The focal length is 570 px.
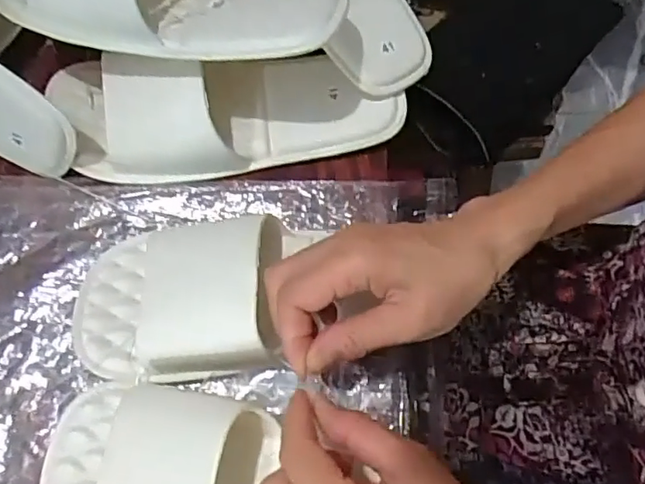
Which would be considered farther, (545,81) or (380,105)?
(545,81)

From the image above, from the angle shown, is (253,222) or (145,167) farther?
(145,167)

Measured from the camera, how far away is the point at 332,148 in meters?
0.41

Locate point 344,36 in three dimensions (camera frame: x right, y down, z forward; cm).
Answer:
(1.5, -14.0, 39.0)

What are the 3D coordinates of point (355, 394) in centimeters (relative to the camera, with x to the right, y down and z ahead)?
(2.0, 9.2, 34.4)

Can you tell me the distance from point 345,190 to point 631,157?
178 mm

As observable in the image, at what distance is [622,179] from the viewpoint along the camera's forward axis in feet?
1.12

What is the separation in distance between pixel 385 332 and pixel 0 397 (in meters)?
0.24

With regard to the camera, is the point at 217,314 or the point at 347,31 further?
the point at 347,31

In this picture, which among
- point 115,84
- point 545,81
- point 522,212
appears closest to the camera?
point 522,212

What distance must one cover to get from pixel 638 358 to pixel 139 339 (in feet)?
0.89

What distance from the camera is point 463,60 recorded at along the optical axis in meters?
0.44

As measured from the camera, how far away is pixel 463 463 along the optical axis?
1.488 feet

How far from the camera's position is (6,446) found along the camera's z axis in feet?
1.12

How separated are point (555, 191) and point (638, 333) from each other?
87 millimetres

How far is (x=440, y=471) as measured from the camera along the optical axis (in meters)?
0.26

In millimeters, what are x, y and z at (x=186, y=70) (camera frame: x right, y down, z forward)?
(-89, -112, 374)

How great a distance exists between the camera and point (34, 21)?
1.177ft

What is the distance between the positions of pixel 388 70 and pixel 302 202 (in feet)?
0.37

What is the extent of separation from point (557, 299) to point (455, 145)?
143 millimetres

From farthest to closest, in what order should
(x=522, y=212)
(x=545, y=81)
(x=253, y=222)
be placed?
(x=545, y=81), (x=253, y=222), (x=522, y=212)

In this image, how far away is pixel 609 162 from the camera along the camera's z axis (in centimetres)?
33.4

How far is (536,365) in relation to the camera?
0.41 meters
